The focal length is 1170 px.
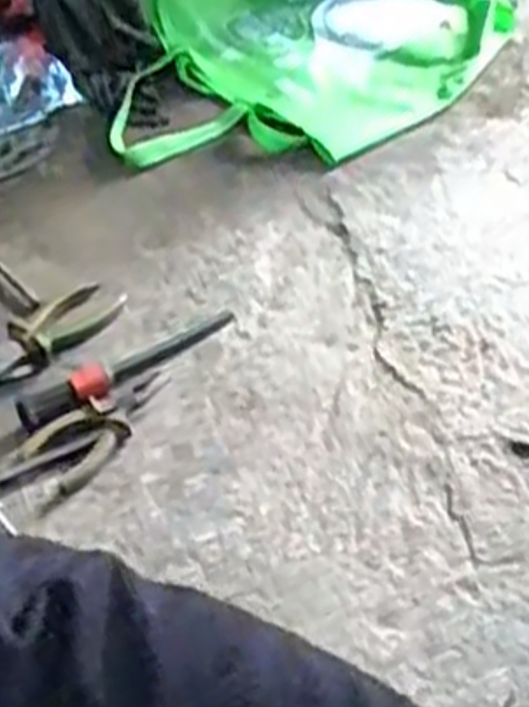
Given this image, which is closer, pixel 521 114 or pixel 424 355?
pixel 424 355

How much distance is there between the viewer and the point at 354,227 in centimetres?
119.8

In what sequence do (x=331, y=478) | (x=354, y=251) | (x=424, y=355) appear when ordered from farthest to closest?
1. (x=354, y=251)
2. (x=424, y=355)
3. (x=331, y=478)

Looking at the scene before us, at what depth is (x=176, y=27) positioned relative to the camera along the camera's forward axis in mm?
1410

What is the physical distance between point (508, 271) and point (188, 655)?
0.941m

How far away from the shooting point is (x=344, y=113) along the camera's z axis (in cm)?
133.3

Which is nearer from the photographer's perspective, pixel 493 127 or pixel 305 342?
pixel 305 342

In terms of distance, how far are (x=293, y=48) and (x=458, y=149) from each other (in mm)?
260

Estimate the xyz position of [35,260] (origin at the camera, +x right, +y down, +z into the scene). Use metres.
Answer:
(-0.223, -0.089, 1.172)

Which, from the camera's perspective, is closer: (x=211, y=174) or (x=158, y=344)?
(x=158, y=344)

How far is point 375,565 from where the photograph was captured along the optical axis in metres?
0.898

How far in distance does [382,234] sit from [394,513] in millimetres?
356

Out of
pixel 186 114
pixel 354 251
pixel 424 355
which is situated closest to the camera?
pixel 424 355

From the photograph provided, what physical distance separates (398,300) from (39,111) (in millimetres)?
492

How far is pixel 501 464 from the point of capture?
0.967 m

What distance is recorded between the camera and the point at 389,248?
117.4 centimetres

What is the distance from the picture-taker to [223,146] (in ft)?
4.144

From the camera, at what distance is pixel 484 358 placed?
3.471ft

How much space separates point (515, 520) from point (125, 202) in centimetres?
53.6

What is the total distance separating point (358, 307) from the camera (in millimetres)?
1114

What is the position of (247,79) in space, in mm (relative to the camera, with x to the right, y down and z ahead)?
(-17, -303, 1336)

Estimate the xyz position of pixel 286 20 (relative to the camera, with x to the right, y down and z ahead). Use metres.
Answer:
(0.028, -0.406, 1.471)

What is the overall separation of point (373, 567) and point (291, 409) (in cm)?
18.0
